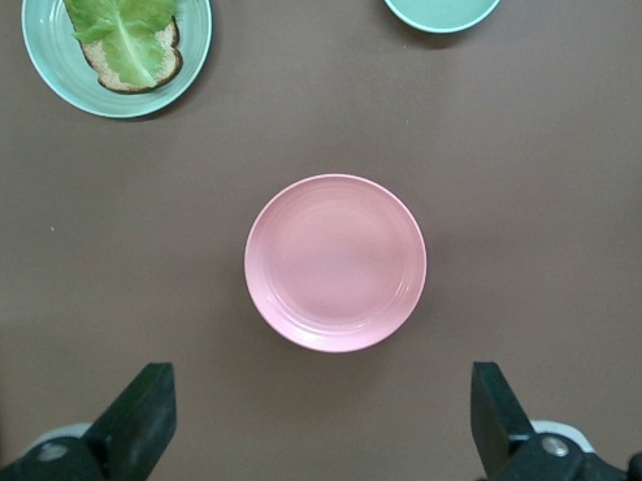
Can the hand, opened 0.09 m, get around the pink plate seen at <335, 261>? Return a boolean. false
